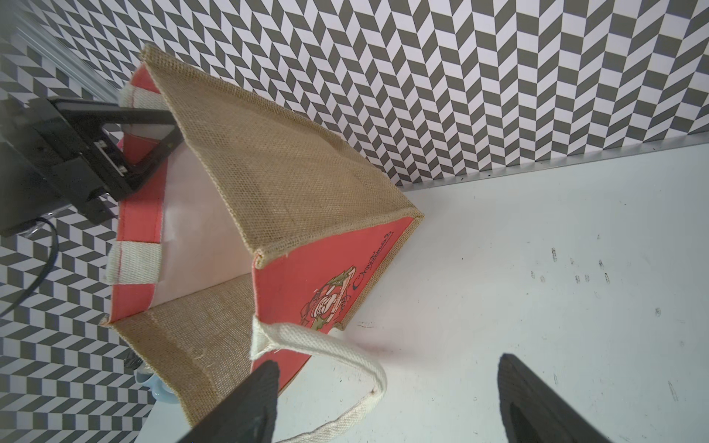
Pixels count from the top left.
How far is the bag at pixel (276, 164) from the end of the gripper fingers?
Answer:
0.142 metres
